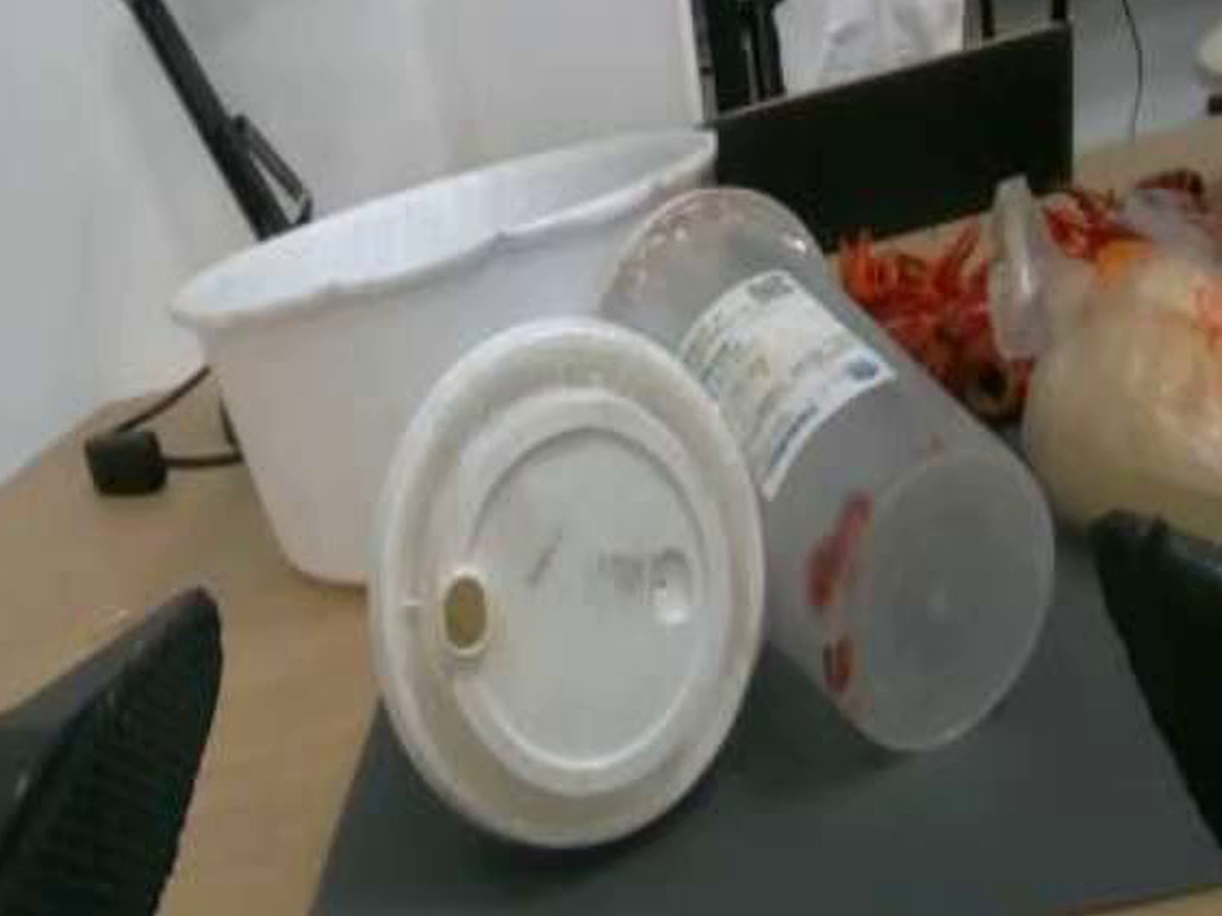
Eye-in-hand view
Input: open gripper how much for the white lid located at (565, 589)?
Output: I'd say 8.7 cm.
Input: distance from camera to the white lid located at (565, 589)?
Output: Maybe 22.5 cm.
